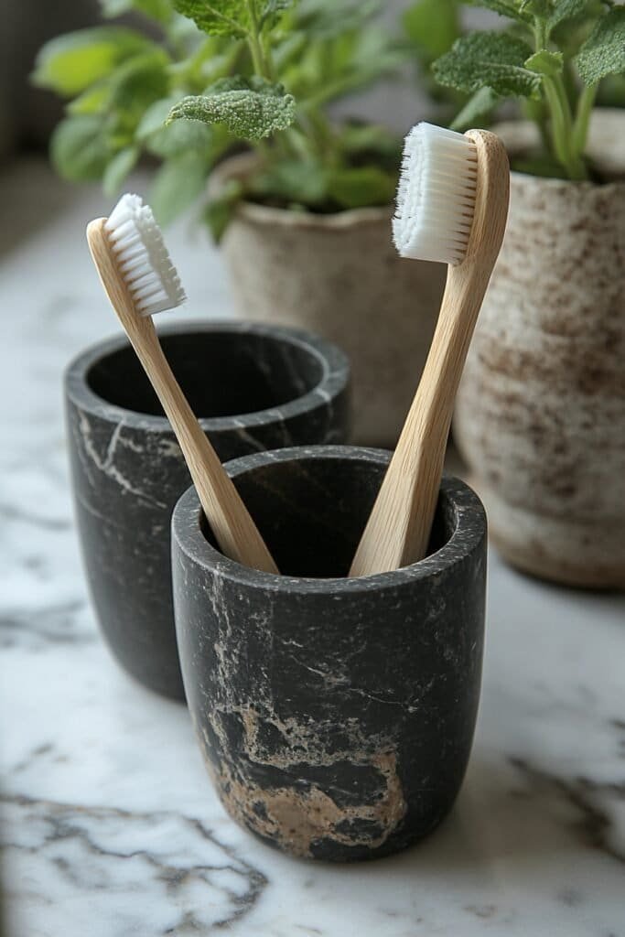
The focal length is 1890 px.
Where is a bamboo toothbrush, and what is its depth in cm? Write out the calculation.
Pixel: (469, 250)
Opposite edges: (394, 569), (469, 130)
Size in pixels = sqrt((469 - 394)**2 + (569 - 130)**2) = 445 px
True size ~ 11.3 cm
Distance = focal length * true size / size in pixels = 1890 * 11.3 / 445 = 48.0 cm
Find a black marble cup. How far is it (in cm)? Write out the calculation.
Pixel: (333, 660)
Opposite edges: (307, 449), (355, 856)
Size in pixels = sqrt((355 - 307)**2 + (856 - 449)**2) = 410 px
True size ~ 10.5 cm
Distance = focal length * true size / size in pixels = 1890 * 10.5 / 410 = 48.4 cm
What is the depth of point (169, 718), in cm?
57.7
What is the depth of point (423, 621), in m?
0.471
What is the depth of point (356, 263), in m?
0.686
